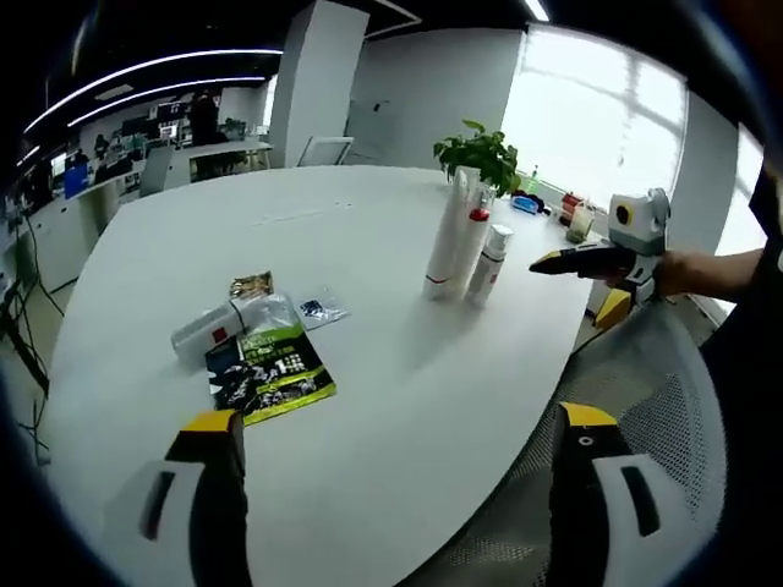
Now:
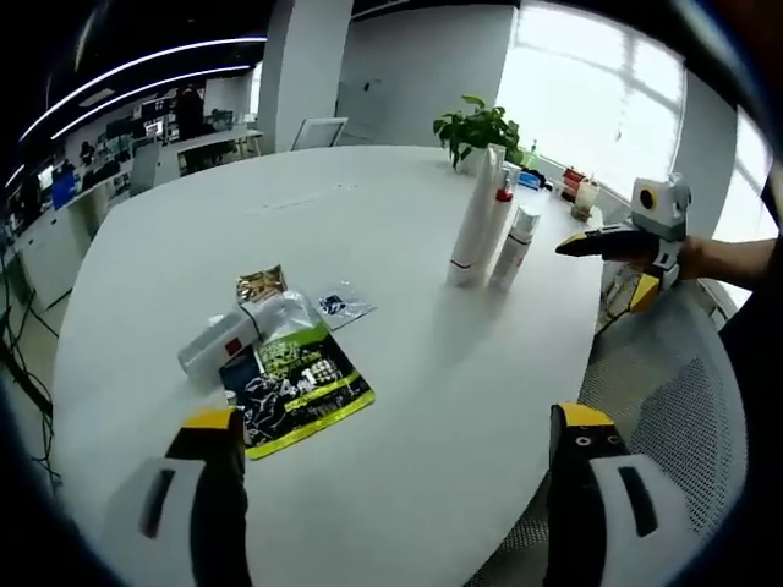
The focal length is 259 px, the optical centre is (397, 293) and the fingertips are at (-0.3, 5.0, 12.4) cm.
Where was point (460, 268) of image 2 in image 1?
[434, 283]
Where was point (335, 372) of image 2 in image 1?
[304, 365]
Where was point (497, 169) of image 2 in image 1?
[468, 190]
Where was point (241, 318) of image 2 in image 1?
[229, 312]
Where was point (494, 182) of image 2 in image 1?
[466, 202]
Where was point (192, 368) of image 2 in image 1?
[182, 349]
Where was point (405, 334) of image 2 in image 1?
[374, 339]
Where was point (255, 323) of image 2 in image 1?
[241, 317]
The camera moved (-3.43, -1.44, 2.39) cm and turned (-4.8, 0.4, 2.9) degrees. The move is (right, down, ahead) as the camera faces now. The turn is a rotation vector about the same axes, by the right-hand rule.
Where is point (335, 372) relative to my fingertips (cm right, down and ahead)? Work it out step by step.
Same point in image 1: (304, 365)
Lens distortion: too large to triangulate
Depth by eye: about 21.6 cm
Right of the camera: about -5.4 cm
Down from the camera: about 7.0 cm
Offset = (right, down, depth) - fingertips = (-5.4, 7.0, 21.6) - (-0.3, 5.0, 12.4) = (-5.1, 2.0, 9.2) cm
Between the fingers? no
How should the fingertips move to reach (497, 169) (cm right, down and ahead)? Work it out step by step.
Same point in image 1: (468, 190)
Lens distortion: too large to triangulate
Depth by eye: about 25.3 cm
Right of the camera: about 11.3 cm
Down from the camera: about -14.0 cm
Offset = (right, down, depth) - fingertips = (11.3, -14.0, 25.3) - (-0.3, 5.0, 12.4) = (11.6, -19.0, 12.9) cm
Between the fingers? no
